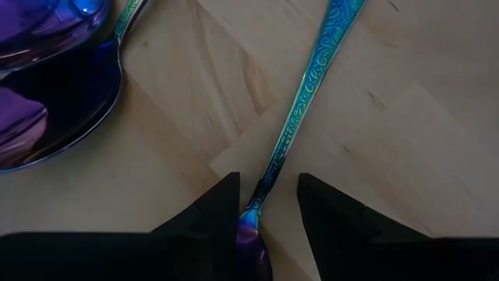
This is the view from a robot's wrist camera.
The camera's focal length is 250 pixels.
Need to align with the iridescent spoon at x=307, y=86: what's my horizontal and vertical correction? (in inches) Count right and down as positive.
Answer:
(0.4, -1.7)
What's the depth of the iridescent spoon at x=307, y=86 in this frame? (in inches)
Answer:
3.8
